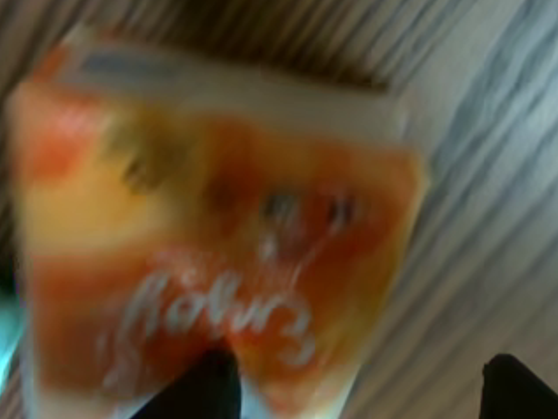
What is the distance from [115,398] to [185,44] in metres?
0.06

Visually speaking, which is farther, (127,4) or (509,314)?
(509,314)

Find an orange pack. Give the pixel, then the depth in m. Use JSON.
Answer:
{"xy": [213, 245], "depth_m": 0.079}

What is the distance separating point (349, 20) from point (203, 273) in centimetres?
4.4

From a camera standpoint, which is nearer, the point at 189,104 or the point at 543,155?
the point at 189,104

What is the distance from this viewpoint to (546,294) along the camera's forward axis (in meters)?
0.12

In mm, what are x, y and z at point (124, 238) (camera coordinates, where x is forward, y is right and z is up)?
(79, -20, -4)

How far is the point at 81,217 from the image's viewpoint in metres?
0.08

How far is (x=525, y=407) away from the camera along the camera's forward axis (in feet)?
0.23

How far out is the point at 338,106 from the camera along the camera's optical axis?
0.277 ft

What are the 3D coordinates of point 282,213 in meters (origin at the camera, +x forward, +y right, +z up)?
(0.076, 0.001, 0.000)

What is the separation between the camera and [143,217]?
77 millimetres

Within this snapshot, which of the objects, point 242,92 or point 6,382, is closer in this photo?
point 242,92

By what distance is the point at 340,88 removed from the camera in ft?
0.30

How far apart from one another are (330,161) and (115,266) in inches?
1.28

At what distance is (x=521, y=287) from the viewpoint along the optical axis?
0.389ft

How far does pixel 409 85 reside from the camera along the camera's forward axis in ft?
0.30
